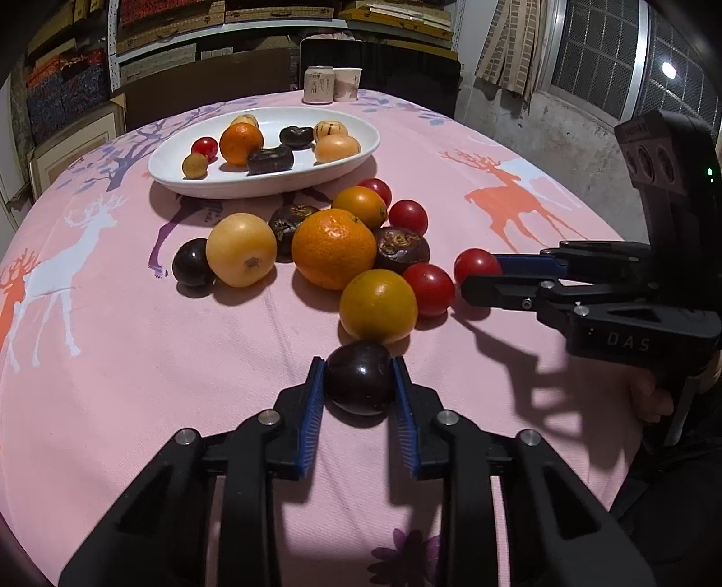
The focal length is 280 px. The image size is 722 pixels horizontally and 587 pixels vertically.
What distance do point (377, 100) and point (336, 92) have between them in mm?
101

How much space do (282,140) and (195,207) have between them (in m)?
0.132

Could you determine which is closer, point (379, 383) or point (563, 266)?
point (379, 383)

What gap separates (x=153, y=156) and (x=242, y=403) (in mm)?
272

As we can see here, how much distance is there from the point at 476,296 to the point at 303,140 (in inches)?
9.91

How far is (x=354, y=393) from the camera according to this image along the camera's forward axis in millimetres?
105

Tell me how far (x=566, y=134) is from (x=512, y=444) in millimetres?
1582

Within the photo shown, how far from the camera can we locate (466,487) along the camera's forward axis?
5.0 cm

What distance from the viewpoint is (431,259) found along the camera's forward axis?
18.9 centimetres

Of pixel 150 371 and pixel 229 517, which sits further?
pixel 150 371

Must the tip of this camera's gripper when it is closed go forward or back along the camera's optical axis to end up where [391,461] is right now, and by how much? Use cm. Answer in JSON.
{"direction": "back", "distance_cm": 2.8}

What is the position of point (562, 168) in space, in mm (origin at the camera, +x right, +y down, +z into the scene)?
(1066, -667, 1026)

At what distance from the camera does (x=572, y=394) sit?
0.408 ft

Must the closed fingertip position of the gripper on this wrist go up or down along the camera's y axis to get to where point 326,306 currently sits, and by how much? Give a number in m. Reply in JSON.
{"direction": "up", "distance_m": 0.030}

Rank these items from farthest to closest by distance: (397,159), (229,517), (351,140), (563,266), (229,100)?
(229,100) > (397,159) > (351,140) > (563,266) > (229,517)

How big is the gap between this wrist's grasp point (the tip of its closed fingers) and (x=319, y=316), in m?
0.037

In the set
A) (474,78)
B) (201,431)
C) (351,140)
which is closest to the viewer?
(201,431)

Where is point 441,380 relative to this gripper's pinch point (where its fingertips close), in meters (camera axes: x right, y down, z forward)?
(0.043, 0.007, 0.000)

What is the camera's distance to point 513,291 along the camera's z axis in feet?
0.402

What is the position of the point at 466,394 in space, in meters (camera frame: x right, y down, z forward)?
(0.055, 0.049, 0.126)

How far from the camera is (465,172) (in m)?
0.303

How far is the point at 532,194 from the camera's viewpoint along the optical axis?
295mm

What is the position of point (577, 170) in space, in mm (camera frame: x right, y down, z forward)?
(1109, -638, 956)

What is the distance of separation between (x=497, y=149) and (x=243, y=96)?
120.7 cm

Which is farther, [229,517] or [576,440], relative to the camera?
[576,440]

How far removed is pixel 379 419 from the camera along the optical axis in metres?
0.115

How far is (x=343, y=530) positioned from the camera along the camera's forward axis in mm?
80
